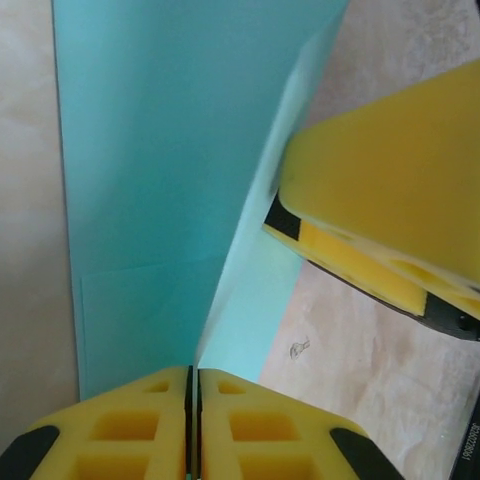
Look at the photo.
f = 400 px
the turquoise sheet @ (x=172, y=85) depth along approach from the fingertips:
0.044 m
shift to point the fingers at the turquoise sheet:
Left: 0.006 m; up: 0.064 m
